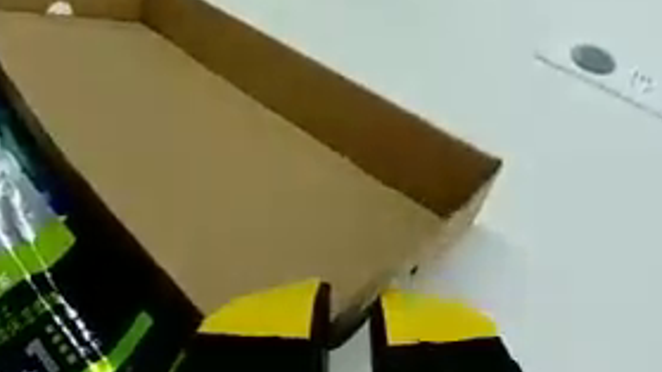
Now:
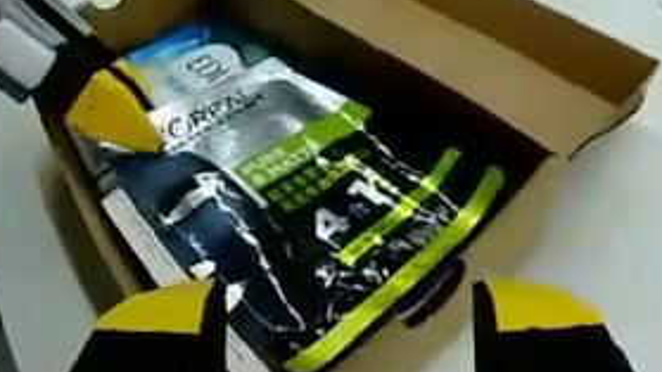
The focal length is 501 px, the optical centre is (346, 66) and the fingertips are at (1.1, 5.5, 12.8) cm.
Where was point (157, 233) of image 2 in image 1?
out of view
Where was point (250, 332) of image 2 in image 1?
out of view
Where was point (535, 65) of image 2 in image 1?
[343, 161]
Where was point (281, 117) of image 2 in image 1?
out of view
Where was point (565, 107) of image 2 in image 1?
[374, 221]
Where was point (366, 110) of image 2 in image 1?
[71, 238]
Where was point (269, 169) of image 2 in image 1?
out of view
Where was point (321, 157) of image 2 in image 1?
[7, 299]
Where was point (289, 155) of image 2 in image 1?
out of view
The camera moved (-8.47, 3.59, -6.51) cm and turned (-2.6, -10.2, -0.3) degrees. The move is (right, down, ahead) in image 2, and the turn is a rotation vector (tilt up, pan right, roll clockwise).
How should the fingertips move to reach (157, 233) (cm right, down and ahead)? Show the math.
Match in image 1: out of view, so can't triangulate
Depth by eye: about 19.2 cm
Right of the camera: about -7.9 cm
Down from the camera: about 7.0 cm
Offset = (right, down, depth) - fingertips = (-7.9, 7.0, 19.2) - (1.1, 5.5, 12.8) = (-9.0, 1.5, 6.4) cm
If I closed now, would that point be between the fingertips? no
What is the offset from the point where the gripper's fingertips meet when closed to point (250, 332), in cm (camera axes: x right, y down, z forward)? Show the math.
Match in image 1: out of view, so can't triangulate
Depth by eye: about 15.5 cm
Right of the camera: about -3.4 cm
Down from the camera: about 9.3 cm
Offset = (right, down, depth) - fingertips = (-3.4, 9.3, 15.5) - (1.1, 5.5, 12.8) = (-4.5, 3.8, 2.7) cm
If I closed now, would that point be between the fingertips? no
